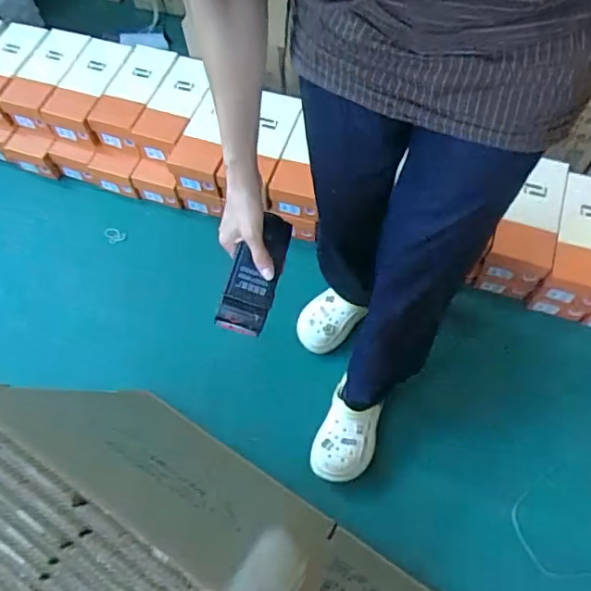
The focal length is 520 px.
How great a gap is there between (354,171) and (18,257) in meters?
1.133

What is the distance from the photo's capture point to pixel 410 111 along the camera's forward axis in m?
0.591

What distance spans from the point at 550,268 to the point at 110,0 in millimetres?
1598

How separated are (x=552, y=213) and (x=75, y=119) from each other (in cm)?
113.8

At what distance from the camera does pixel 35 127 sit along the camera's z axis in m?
1.336

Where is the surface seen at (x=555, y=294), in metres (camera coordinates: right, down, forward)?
(0.544, -0.003, 1.097)

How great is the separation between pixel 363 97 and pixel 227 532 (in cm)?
83.4

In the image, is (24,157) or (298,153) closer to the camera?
(298,153)

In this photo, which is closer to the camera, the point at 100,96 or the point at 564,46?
the point at 564,46

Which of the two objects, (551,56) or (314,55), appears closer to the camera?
(551,56)

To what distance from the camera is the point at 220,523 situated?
3.379 feet

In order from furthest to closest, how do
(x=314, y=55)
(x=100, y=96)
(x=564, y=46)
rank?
(x=100, y=96) > (x=314, y=55) > (x=564, y=46)

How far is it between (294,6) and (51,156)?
39.07 inches

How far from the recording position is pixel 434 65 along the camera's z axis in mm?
531

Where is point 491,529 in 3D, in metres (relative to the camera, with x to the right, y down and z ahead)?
(0.405, 0.484, 1.085)

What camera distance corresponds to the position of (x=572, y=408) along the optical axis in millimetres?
1186

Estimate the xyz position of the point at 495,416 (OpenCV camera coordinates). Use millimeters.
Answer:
(451, 273, 1184)

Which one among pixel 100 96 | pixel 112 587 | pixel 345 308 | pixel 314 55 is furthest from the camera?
pixel 100 96

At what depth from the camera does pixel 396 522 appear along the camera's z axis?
43.61 inches

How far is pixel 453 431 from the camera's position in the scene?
47.03 inches

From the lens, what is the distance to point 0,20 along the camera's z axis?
1.449 metres

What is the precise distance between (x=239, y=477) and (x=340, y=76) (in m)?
0.829

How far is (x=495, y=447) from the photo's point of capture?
3.794ft
